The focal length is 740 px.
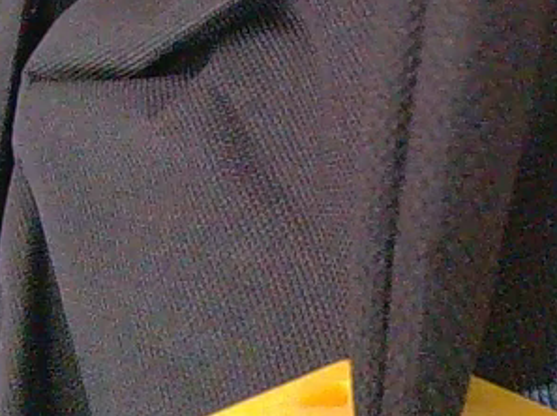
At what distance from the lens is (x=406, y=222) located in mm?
60

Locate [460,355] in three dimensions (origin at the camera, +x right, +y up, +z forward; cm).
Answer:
(1.5, -1.2, 6.0)

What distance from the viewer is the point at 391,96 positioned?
60 millimetres

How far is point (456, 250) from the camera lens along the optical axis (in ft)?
0.19

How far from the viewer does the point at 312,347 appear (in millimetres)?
110

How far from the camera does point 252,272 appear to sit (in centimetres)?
11.6

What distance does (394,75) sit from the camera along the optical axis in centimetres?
6.0

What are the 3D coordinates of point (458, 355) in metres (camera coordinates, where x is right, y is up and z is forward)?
(0.015, -0.012, 0.060)

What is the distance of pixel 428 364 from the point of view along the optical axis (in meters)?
0.06

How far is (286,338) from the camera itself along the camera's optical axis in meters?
0.11

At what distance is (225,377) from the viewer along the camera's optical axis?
4.68 inches

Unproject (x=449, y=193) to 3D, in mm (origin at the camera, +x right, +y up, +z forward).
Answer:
(14, 1, 58)
